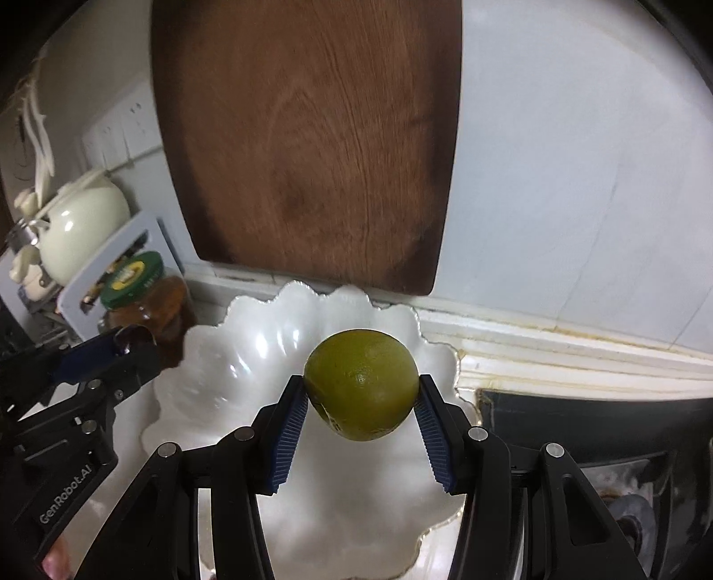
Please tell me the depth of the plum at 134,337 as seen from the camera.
It's 11.0 centimeters away.
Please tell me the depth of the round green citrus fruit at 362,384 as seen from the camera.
It's 9.4 centimeters away.
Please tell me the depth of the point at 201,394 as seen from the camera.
It's 23.8 centimeters away.
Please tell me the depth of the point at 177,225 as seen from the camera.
It's 30.2 centimeters away.
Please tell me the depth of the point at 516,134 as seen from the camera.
It's 14.6 centimeters away.
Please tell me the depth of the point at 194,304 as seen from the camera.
It's 37.4 centimeters away.
